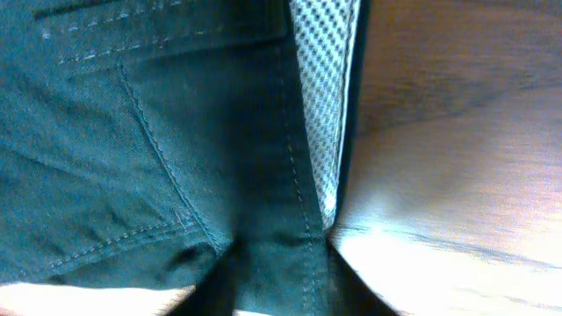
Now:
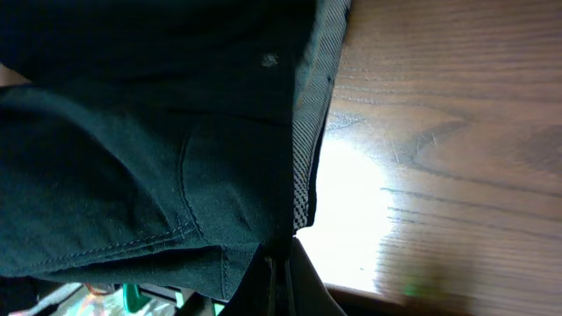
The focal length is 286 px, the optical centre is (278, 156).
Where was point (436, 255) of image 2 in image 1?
out of view
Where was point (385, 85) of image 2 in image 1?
out of view
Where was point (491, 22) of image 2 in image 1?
out of view
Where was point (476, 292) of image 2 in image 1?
out of view
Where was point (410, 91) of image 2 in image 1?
out of view
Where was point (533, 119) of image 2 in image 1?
out of view
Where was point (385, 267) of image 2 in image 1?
out of view
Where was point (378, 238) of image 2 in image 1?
out of view
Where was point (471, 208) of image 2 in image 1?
out of view
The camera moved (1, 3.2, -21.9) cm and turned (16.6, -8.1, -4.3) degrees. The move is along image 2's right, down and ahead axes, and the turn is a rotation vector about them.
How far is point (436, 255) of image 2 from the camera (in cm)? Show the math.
Match in image 1: out of view, so can't triangulate
Estimated depth ≈ 26.6 cm
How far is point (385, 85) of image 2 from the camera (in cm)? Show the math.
Match in image 1: out of view, so can't triangulate
Estimated depth ≈ 24.4 cm
